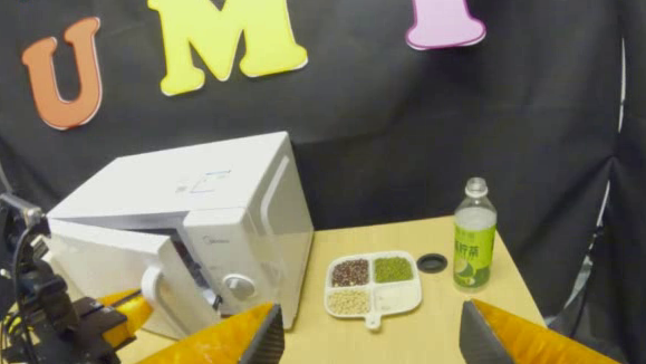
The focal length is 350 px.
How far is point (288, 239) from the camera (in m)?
0.563
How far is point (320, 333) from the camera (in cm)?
49.7
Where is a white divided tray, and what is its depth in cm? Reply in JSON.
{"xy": [392, 298], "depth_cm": 53.8}
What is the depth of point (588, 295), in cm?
102.6
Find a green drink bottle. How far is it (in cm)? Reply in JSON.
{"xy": [475, 217], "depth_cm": 47.7}
